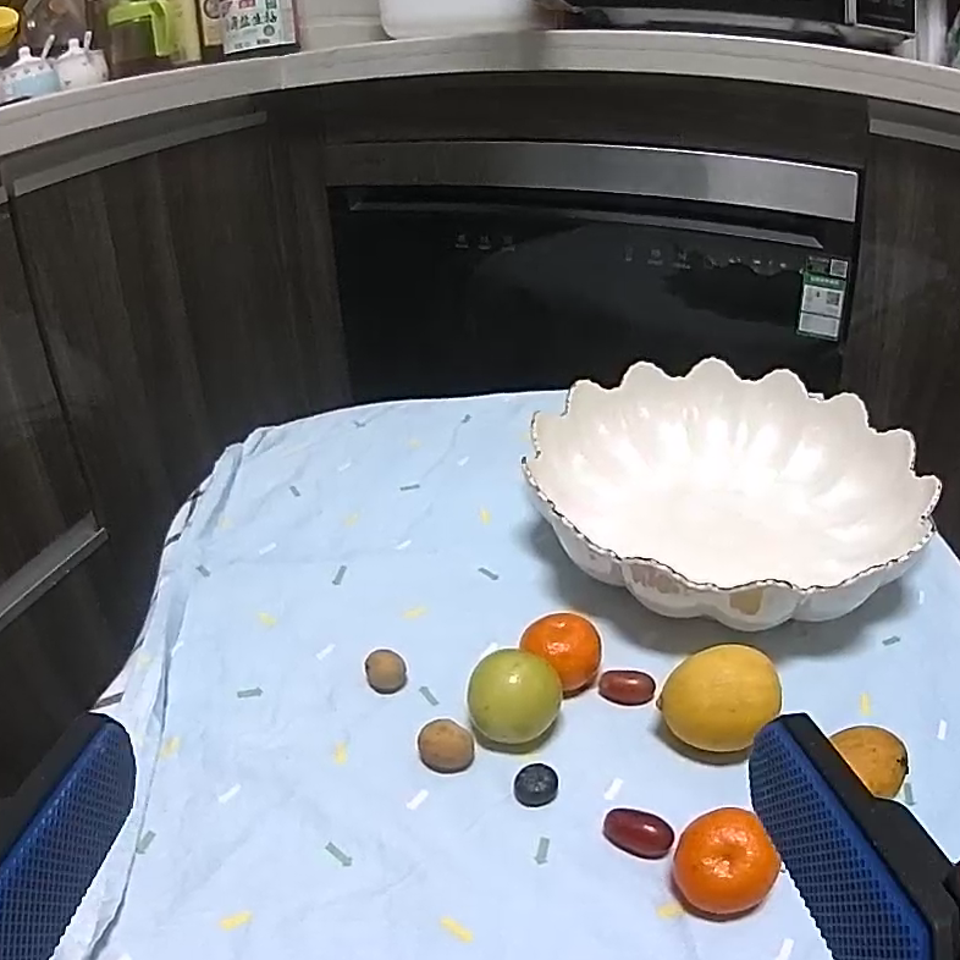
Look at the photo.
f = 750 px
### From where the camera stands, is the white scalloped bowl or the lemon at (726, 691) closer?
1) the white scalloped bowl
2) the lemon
2)

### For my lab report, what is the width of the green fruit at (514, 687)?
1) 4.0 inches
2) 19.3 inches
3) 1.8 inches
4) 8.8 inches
3)

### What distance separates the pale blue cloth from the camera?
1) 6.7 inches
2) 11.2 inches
2)

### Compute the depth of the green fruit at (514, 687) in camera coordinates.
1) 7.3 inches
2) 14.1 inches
2)

